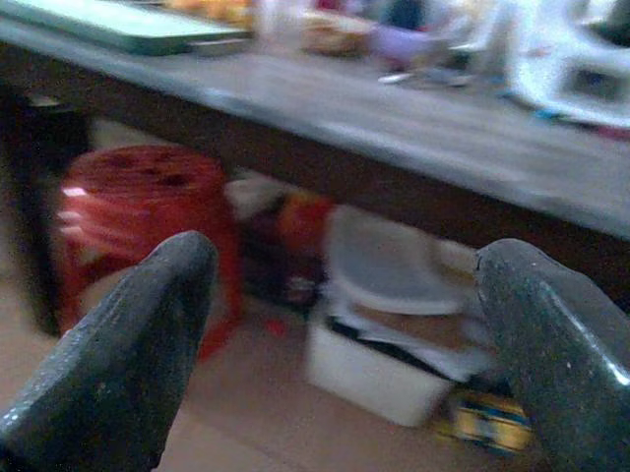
[INFO] the spot at <300, 249> depth value: 1011 millimeters
[INFO] the spot at <300, 249> ↔ the spot at <258, 38> distance: 495 millimeters
[INFO] the spot at <417, 37> distance from lens: 770 millimeters
[INFO] the spot at <193, 294> depth value: 83 millimeters
[INFO] the spot at <130, 295> distance from viewpoint: 69 millimeters
